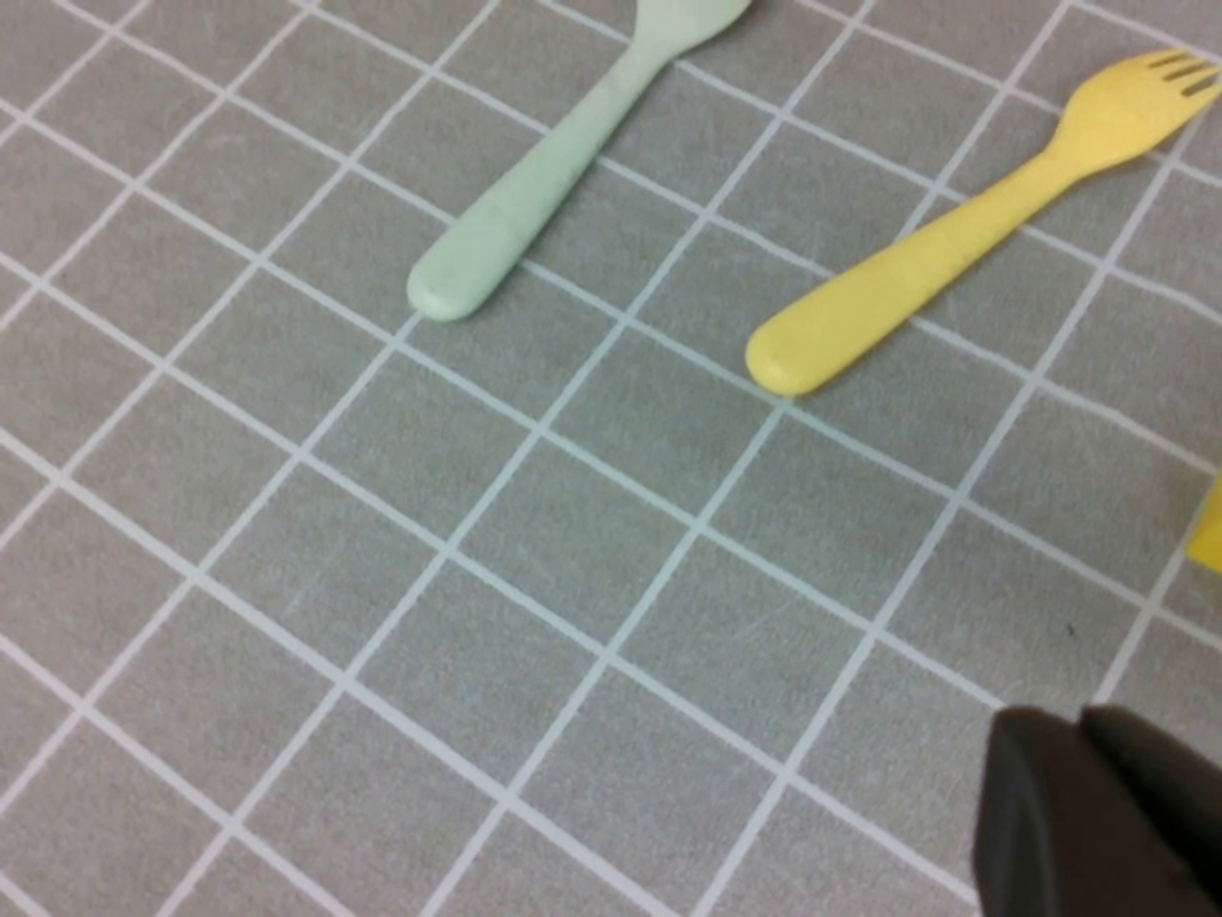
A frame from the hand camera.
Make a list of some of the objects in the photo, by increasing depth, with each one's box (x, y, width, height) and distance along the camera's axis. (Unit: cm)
- yellow object: [1188, 476, 34, 97], 25.5 cm
- light green spoon: [407, 0, 343, 321], 29.7 cm
- yellow object: [747, 50, 475, 345], 29.9 cm

